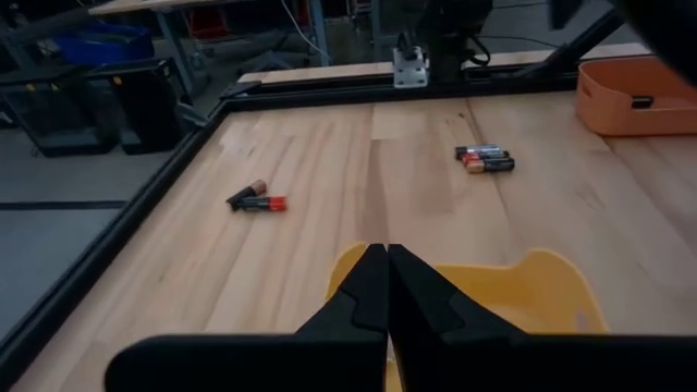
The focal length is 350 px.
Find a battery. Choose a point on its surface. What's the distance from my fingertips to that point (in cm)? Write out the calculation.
Where the fingertips would meet: at (383, 261), depth ≈ 11.0 cm
Battery: at (251, 203), depth ≈ 38.3 cm
Forward = object depth - fingertip depth = 38.3 - 11.0 = 27.3 cm
Right of the fingertips ≈ -11.9 cm
Down from the fingertips ≈ -1.5 cm
Straight-line distance = √(forward² + right² + down²) = √(27.3² + (-11.9)² + (-1.5)²) = 29.8 cm
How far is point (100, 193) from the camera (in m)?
1.994
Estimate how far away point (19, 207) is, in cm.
198.2
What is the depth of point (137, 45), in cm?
276.0
